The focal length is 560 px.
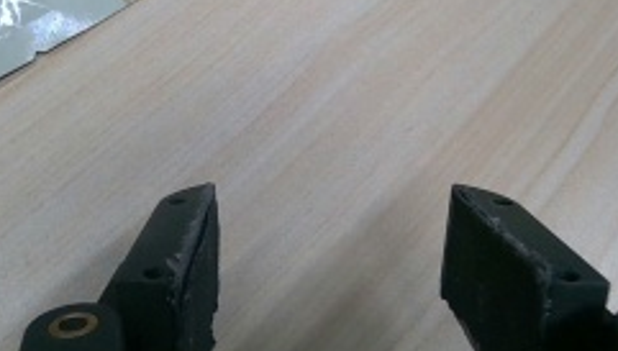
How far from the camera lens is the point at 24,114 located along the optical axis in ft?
0.427

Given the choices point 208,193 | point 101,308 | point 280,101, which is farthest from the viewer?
point 280,101

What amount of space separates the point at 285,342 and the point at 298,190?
3.5cm

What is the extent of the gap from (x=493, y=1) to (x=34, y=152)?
13.1cm

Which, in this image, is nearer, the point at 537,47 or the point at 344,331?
the point at 344,331

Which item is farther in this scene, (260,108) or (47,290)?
(260,108)

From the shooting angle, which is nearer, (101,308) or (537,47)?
(101,308)

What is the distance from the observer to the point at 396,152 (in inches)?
5.53

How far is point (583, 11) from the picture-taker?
6.61 inches

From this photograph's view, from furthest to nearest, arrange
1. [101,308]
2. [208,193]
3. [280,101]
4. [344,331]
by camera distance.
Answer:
[280,101], [344,331], [208,193], [101,308]

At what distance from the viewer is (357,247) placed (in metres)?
0.129

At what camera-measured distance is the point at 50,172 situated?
12.5 cm

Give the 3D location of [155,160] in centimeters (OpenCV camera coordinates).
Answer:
(-3.7, -0.4, 13.1)

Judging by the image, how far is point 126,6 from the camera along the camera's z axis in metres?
0.146

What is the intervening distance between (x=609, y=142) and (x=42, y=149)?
0.471 feet

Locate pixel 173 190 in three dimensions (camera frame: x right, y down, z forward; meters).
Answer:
(-0.032, 0.004, 0.128)

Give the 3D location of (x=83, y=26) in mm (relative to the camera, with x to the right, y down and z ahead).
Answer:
(-58, -38, 141)

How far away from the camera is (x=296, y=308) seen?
12.1 cm

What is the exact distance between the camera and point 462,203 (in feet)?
0.285

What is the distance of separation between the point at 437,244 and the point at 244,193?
0.154 ft

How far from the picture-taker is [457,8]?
0.162 m

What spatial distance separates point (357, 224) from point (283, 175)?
0.021m

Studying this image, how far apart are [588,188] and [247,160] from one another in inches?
3.41
